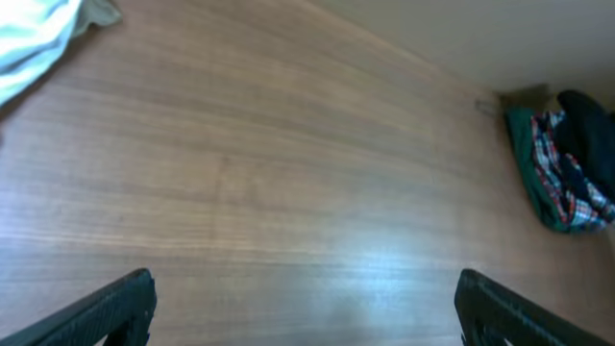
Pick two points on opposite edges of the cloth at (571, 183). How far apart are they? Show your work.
True size ≈ 24.2 cm
Endpoints: (535, 114), (596, 229)
Size in the image = √((596 - 535)² + (229 - 114)²) = 130 px
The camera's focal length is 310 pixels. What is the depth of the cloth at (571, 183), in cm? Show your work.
Distance from the camera = focal length × true size / size in the image = 310 × 24.2 / 130 = 57.7 cm
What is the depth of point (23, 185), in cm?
22.9
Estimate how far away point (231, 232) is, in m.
0.295
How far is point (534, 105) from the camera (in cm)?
69.7
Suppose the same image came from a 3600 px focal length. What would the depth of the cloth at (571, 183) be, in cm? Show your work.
Distance from the camera = focal length × true size / size in the image = 3600 × 24.2 / 130 = 670.2 cm
